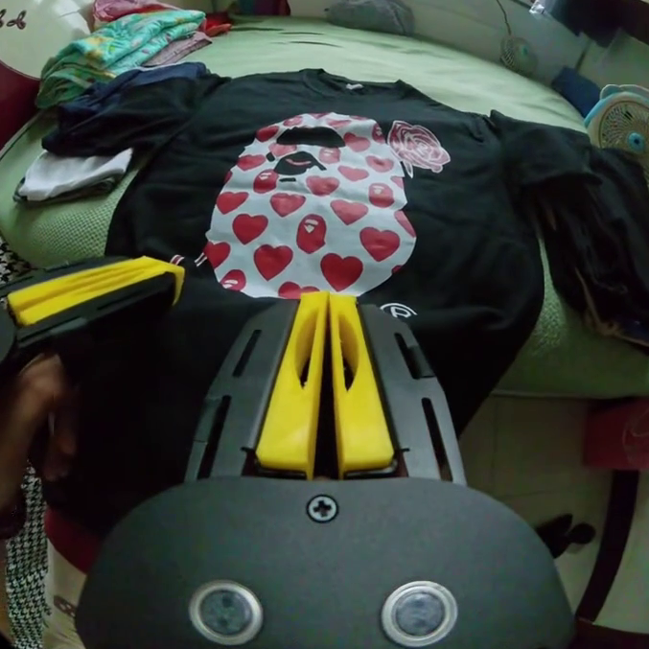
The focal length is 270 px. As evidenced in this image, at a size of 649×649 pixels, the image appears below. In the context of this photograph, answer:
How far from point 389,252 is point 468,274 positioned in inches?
3.20

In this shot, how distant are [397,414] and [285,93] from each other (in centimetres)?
50.9

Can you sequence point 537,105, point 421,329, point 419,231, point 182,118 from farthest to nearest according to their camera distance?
1. point 537,105
2. point 182,118
3. point 419,231
4. point 421,329

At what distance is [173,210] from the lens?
26.3 cm

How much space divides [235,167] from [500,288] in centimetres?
32.9

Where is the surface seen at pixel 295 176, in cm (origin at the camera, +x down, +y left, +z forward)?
(-16.4, 3.3, 27.1)

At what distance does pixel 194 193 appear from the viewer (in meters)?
0.27

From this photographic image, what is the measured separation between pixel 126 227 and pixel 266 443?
12.90 inches

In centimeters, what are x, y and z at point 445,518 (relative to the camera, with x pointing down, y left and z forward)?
(4.1, -2.4, 4.4)

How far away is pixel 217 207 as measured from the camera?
261mm

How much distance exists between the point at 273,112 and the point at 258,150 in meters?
0.10

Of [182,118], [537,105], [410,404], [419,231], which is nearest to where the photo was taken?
[410,404]

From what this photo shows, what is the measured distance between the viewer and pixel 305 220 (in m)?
0.25

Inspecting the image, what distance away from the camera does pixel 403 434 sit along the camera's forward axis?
0.07m

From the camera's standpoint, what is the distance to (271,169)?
0.910ft

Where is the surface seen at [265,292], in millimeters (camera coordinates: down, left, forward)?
(-28, 53, 232)

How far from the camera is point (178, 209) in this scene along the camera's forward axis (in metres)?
0.26

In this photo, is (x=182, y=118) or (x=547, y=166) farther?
(x=182, y=118)

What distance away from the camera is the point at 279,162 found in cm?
28.3

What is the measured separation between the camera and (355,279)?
0.770ft

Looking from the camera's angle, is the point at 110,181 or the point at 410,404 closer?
the point at 410,404

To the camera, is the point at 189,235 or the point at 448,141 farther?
the point at 448,141

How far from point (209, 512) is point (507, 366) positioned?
28.9 cm
